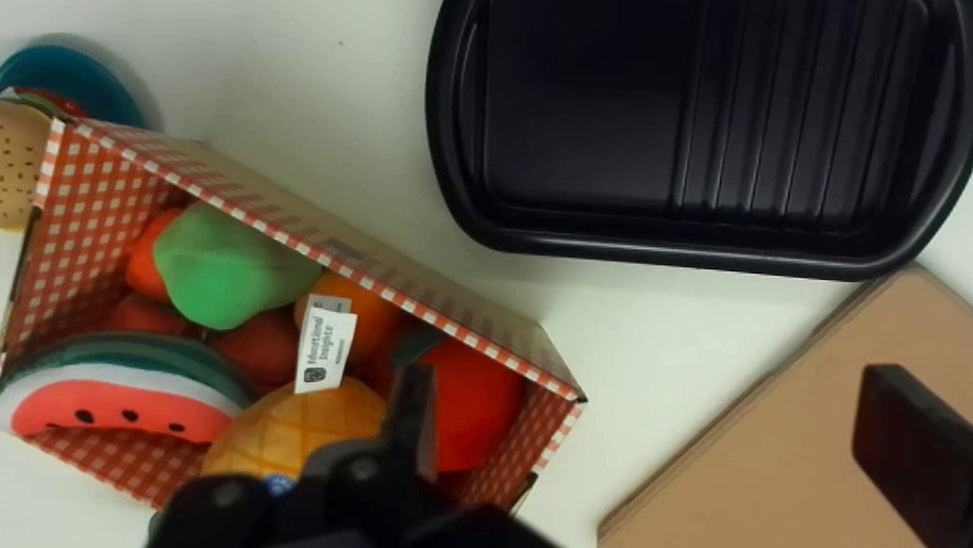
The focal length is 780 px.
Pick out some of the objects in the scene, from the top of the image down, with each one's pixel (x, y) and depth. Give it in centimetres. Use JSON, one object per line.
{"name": "green plush toy", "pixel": [219, 271], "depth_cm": 36.0}
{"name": "orange plush toy", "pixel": [143, 276], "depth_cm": 41.0}
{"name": "orange plush toy", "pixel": [380, 320], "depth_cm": 40.3}
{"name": "red plush toy", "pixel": [265, 347], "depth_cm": 42.1}
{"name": "red plush toy", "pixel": [477, 398], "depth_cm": 38.5}
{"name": "orange plush toy", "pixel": [272, 439], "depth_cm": 33.5}

